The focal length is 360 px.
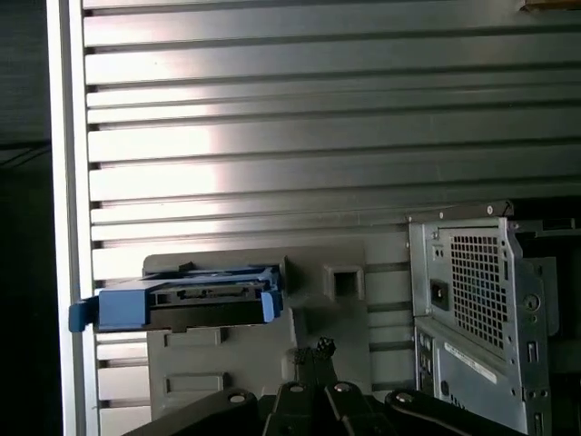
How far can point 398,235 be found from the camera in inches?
14.20

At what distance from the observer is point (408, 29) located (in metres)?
0.37

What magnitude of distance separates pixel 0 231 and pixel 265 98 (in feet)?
3.92

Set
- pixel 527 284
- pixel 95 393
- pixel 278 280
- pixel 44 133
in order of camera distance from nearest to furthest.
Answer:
1. pixel 527 284
2. pixel 278 280
3. pixel 95 393
4. pixel 44 133

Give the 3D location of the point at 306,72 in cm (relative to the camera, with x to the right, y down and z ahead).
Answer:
(1.6, -15.2, 36.4)

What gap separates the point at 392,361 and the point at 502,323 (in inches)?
6.75

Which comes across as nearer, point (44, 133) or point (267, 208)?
point (267, 208)

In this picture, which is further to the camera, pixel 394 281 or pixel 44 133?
pixel 44 133

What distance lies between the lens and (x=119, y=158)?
35.9cm

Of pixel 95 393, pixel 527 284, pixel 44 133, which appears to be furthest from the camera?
pixel 44 133

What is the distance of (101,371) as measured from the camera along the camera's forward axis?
352 millimetres

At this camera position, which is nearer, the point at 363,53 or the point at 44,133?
the point at 363,53

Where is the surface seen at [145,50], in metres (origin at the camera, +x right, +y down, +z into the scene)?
(-0.148, -0.175, 0.363)

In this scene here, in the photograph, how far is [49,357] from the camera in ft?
3.69

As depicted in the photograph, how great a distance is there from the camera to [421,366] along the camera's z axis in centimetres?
33.6

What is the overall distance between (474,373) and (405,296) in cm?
12.4

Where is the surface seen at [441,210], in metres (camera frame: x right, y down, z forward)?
(0.117, -0.009, 0.277)

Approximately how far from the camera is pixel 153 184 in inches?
14.14

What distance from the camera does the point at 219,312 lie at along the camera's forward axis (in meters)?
0.20

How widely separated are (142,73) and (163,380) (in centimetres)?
30.3

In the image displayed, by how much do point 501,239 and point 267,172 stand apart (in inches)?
8.75

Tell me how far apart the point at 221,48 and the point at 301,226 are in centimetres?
19.9

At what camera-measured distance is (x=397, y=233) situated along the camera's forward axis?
0.36 m
